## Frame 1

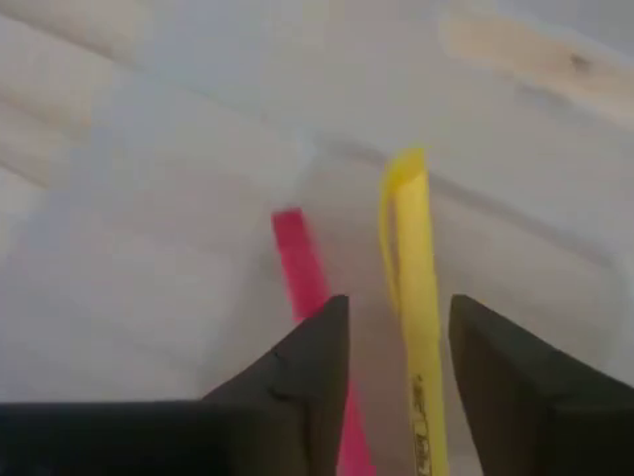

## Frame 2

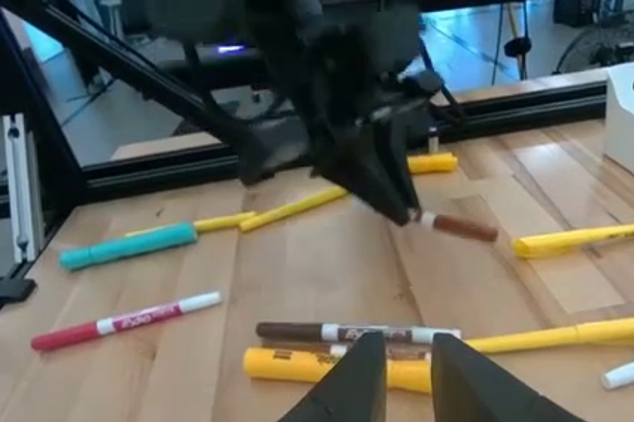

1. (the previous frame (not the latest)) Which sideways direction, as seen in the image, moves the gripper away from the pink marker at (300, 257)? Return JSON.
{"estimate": "right"}
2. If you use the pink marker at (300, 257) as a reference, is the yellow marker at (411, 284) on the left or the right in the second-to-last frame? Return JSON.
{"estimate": "right"}
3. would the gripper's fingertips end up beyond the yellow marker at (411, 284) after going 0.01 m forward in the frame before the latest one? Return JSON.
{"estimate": false}
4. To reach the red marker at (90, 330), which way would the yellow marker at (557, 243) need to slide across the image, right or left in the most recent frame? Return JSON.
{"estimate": "left"}
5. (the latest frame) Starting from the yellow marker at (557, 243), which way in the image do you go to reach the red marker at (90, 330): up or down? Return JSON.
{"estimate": "down"}
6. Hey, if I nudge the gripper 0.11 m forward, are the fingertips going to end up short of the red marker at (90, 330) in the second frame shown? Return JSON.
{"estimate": true}
